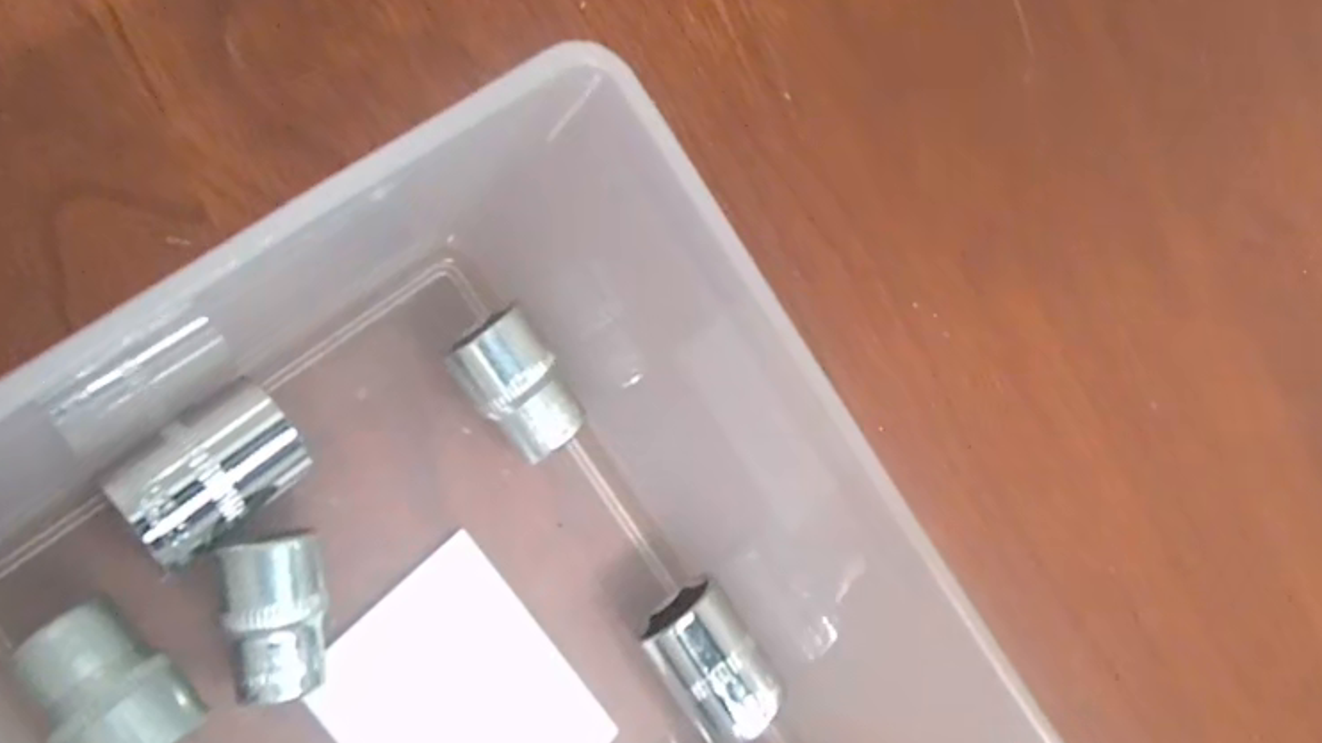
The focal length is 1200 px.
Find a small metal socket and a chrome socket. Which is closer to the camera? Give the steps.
Small metal socket: pixel (501, 360), depth ≈ 21.7 cm
Chrome socket: pixel (109, 695), depth ≈ 16.8 cm
Depths: 16.8 < 21.7
Answer: chrome socket
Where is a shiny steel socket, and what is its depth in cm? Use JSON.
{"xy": [228, 457], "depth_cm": 18.4}
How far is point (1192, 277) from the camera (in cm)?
33.4
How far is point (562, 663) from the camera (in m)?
0.22
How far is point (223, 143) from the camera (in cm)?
20.6
